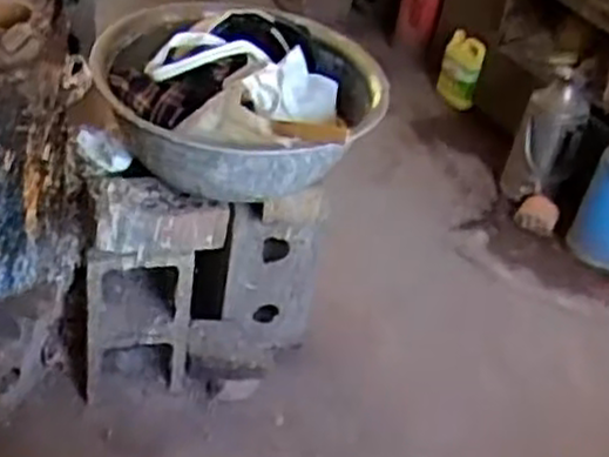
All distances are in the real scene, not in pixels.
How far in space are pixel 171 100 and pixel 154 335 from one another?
0.489 metres

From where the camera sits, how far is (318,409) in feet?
6.405

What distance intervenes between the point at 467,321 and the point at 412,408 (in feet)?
1.209

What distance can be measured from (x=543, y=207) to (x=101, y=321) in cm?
155.6

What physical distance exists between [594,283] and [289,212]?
1238 mm

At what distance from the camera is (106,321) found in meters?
1.683

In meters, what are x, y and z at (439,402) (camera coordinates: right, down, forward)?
(0.313, 0.408, 2.115)

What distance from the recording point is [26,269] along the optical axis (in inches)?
58.24

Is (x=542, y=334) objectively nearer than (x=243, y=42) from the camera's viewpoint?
No

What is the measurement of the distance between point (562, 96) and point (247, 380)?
1.391m

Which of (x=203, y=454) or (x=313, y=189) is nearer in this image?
(x=313, y=189)

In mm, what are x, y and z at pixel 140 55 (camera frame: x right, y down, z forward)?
(-333, -350, 1739)

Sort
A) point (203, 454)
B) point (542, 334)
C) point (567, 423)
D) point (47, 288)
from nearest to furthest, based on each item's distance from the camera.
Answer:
1. point (47, 288)
2. point (203, 454)
3. point (567, 423)
4. point (542, 334)

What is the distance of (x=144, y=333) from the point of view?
1.728 meters

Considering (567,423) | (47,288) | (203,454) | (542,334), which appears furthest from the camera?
(542,334)

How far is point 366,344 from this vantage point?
7.114ft

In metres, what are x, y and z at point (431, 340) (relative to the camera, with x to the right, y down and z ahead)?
(0.317, 0.283, 2.280)

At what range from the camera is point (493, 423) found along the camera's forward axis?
6.932ft

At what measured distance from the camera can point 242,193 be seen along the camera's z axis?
1.576 metres

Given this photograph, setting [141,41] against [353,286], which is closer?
[141,41]

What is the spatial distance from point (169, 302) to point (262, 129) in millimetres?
447

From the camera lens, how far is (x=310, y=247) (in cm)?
190.6

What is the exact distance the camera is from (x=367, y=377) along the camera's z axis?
2088 mm
